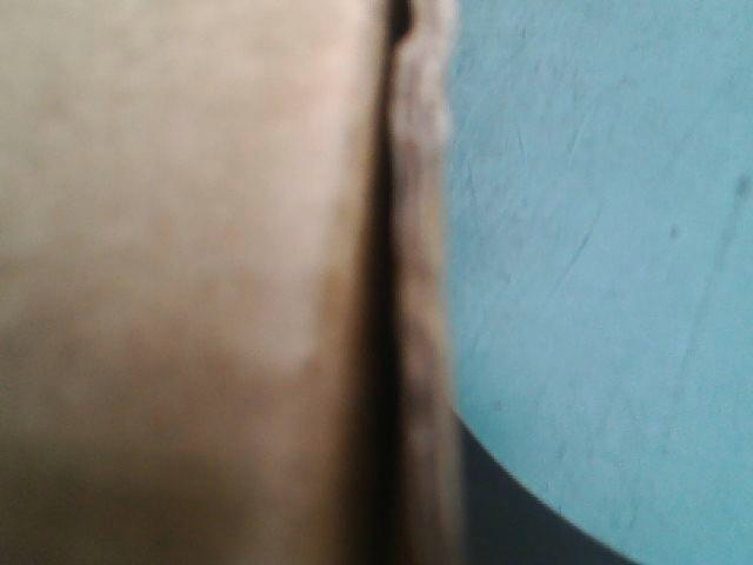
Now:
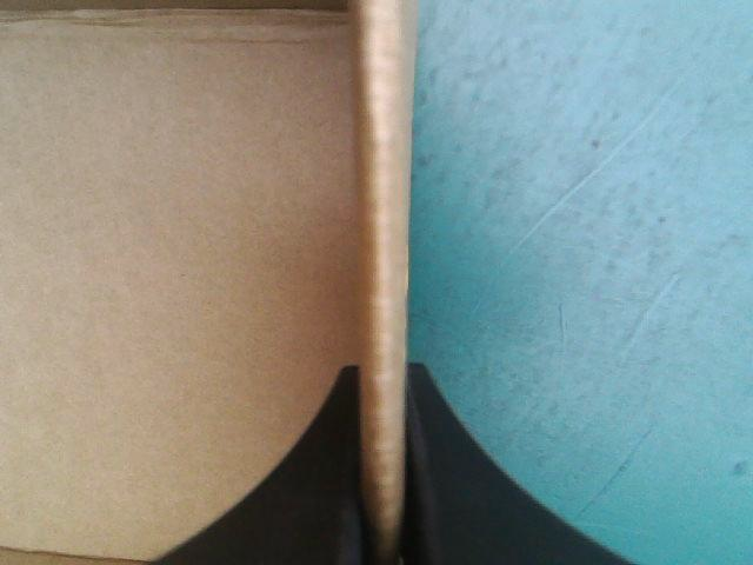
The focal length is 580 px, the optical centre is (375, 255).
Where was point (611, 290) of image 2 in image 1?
[562, 95]
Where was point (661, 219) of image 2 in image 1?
[588, 45]
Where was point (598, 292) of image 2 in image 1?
[553, 98]
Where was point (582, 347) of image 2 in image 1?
[549, 139]
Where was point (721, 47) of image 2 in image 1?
out of view
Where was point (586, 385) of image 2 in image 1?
[555, 167]
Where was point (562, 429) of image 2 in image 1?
[543, 202]
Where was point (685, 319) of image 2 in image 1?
[618, 111]
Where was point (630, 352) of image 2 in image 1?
[583, 139]
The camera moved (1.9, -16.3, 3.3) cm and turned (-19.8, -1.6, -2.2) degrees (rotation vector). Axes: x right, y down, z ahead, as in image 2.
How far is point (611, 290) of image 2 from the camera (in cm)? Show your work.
Same point in image 1: (562, 95)
Lens distortion: small
Corrected for the turn = (562, 95) rotated by (19.8, 1.6, 2.2) degrees = (627, -148)
Shift in y = -148 - 290 = -438 px
Pixels from centre = -148 - 255 = -403 px
Depth = (focal length × move down - pixels from centre × move ahead) / shift = (580 × (-16.3) - (-403) × 3.3) / (-438) = (-9454 - (-1329.9)) / (-438) = -8124.1 / (-438) = 18.5 cm
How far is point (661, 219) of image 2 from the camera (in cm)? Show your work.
Same point in image 1: (588, 45)
Lens distortion: small
Corrected for the turn = (588, 45) rotated by (19.8, 1.6, 2.2) degrees = (670, -220)
Shift in y = -220 - 219 = -439 px
Pixels from centre = -220 - 255 = -475 px
Depth = (focal length × move down - pixels from centre × move ahead) / shift = (580 × (-16.3) - (-475) × 3.3) / (-439) = (-9454 - (-1567.5)) / (-439) = -7886.5 / (-439) = 18.0 cm
